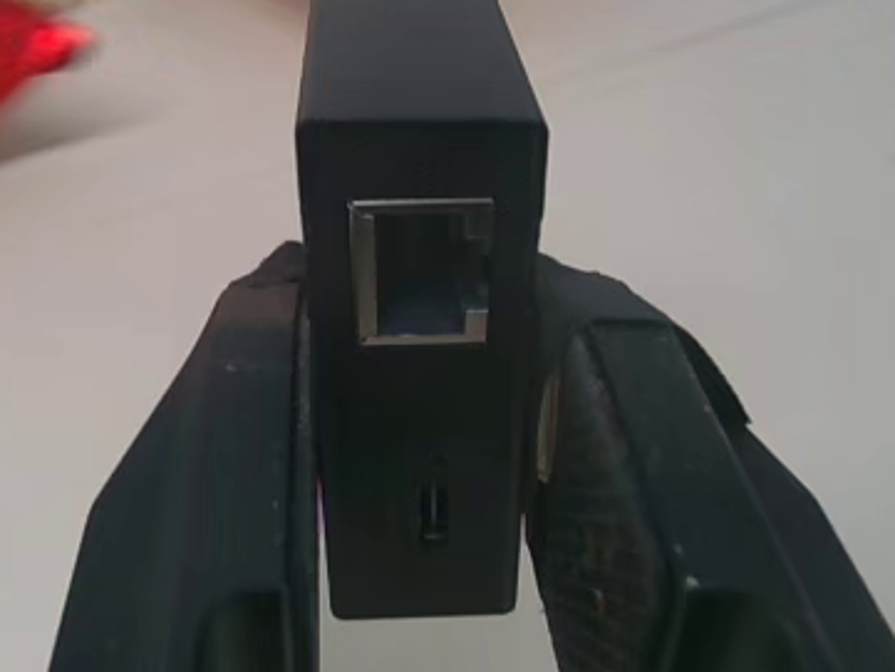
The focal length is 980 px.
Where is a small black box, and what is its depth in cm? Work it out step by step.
Pixel: (420, 122)
Opposite edges: (308, 286), (531, 286)
Apparent size = 531 - 308 = 223 px
Real size: about 1.7 cm
Distance from the camera = focal length * real size / apparent size = 980 * 1.7 / 223 = 7.5 cm
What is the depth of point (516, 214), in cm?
7.5
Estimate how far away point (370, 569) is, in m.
0.090
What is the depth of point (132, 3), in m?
0.375
